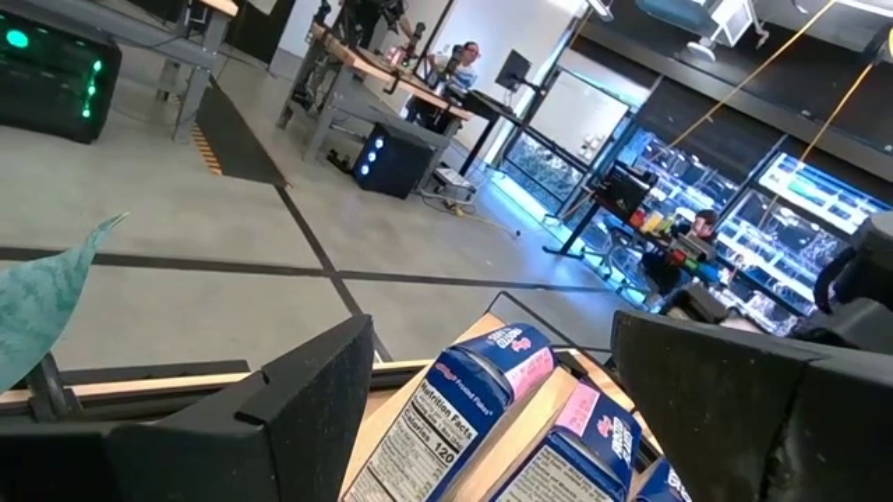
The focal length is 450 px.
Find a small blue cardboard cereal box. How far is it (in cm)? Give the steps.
Pixel: (494, 367)
Endpoints: (414, 391), (476, 447)
Apparent span = √((476 − 414)² + (447 − 391)²) = 84 px
True span ≈ 4.0 cm
Depth = focal length × true span ÷ apparent span = 450 × 4.0 ÷ 84 = 21.4 cm
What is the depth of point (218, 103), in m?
2.824
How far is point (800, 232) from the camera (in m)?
3.265
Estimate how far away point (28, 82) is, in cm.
169.9
